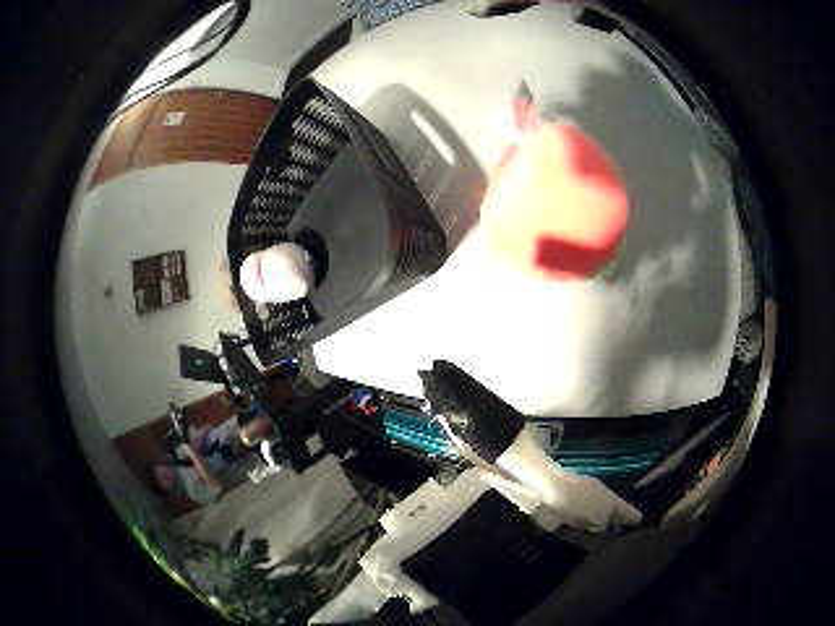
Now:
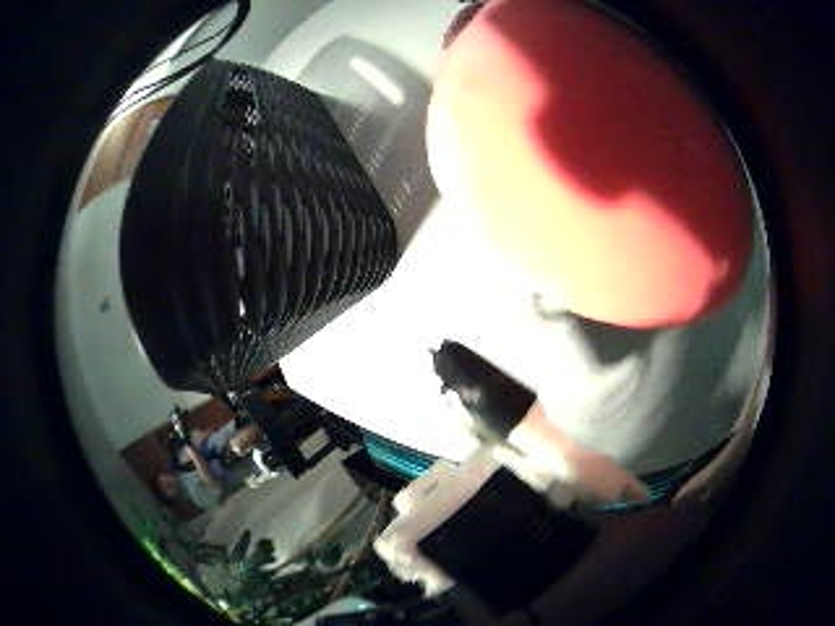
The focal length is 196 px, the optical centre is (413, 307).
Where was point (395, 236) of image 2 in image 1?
[444, 241]
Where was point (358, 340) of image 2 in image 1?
[407, 313]
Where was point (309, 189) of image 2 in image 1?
[420, 213]
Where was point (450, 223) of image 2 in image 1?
[478, 237]
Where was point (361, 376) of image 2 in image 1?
[404, 343]
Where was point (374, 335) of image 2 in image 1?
[421, 308]
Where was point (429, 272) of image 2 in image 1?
[465, 265]
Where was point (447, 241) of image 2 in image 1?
[477, 247]
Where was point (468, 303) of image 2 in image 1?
[487, 282]
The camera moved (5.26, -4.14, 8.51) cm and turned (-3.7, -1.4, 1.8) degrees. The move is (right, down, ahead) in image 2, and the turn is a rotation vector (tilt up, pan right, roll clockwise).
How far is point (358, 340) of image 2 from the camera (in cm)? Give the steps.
Same point in image 1: (407, 313)
Lens distortion: small
With the camera's turn undone = (407, 313) rotated by (3.7, 1.4, -1.8) degrees = (412, 300)
Disparity in x = 412 − 358 = 54 px
Pixels from centre = 412 − 413 = -1 px
Depth = (focal length × move right − pixels from centre × move ahead) / disparity = (196 × 5.26 − (-1) × 8.51) / 54 = (1030.96 − (-8.51)) / 54 = 1039.47 / 54 = 19.2 cm
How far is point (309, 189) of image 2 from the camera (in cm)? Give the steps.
Same point in image 1: (420, 213)
Lens distortion: too large to triangulate
Estimated depth ≈ 7.1 cm
